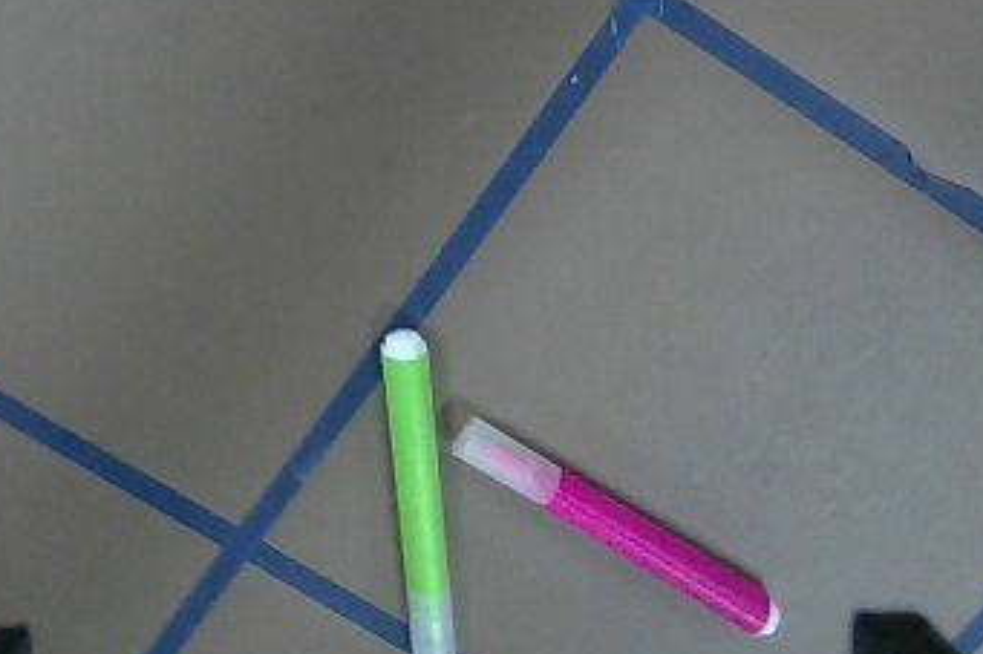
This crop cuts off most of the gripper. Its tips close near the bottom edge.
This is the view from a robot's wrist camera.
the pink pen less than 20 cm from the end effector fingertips No
